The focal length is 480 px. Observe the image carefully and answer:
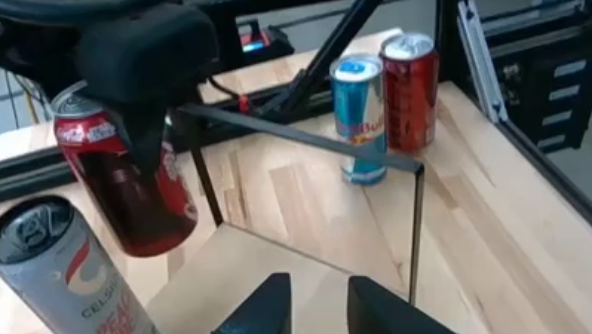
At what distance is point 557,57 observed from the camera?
2.254 feet

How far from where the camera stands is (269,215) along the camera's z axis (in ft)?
1.742

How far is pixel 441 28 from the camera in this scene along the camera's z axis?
24.81 inches

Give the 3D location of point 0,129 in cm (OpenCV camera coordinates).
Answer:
(-154.7, -19.4, 246.5)

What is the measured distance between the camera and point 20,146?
0.701 meters

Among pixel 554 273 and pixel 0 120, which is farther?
pixel 0 120

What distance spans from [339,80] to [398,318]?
40.7 cm

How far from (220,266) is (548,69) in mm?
542

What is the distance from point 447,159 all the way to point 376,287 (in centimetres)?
48.7

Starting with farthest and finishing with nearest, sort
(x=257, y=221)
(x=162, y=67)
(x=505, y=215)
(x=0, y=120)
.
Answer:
(x=0, y=120)
(x=257, y=221)
(x=505, y=215)
(x=162, y=67)

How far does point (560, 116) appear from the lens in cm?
74.4

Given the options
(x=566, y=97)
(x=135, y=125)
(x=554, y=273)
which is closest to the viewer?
(x=135, y=125)

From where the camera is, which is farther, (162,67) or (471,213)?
(471,213)

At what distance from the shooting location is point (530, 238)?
0.457 metres

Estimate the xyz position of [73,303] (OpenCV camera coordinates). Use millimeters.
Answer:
(-134, 82, 276)

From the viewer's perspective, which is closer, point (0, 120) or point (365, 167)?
point (365, 167)

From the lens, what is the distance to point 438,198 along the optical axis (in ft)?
1.686

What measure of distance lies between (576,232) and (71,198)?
572mm

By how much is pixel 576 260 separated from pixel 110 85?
41.4 centimetres

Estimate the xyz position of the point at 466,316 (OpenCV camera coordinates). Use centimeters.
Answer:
(14.5, 12.8, 40.4)

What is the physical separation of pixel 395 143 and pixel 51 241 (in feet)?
1.319

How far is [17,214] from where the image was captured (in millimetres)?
279

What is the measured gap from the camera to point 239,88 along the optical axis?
0.736m
